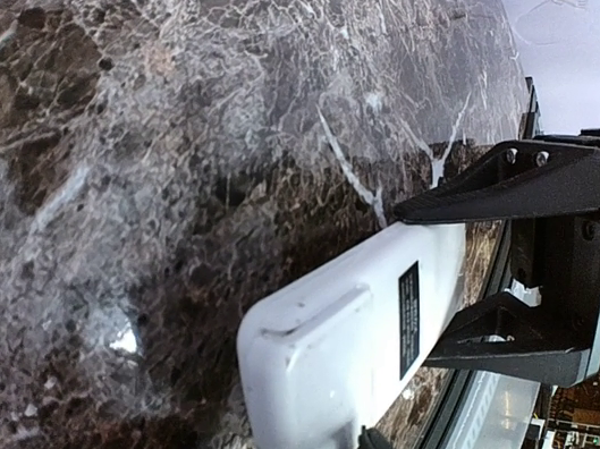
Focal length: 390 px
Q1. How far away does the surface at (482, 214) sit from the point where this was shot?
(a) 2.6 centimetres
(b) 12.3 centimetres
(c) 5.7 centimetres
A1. b

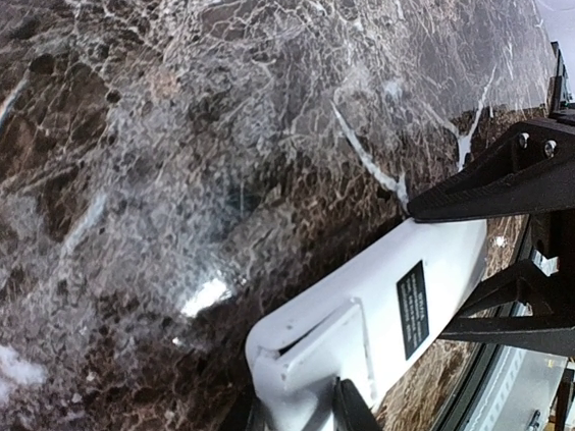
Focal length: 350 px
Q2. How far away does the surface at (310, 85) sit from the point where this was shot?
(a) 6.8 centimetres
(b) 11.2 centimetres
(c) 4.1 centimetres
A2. b

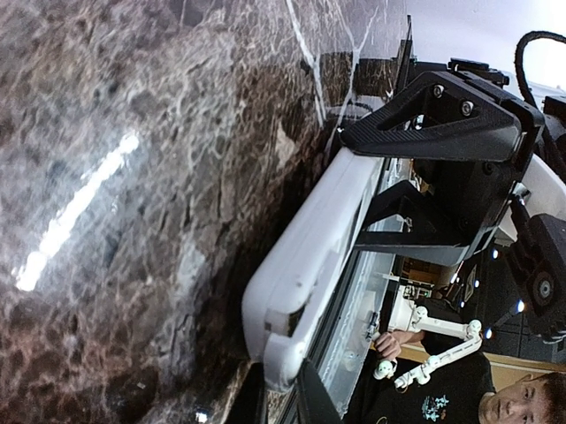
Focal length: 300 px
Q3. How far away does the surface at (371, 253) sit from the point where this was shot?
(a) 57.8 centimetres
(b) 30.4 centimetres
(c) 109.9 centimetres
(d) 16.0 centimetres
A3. b

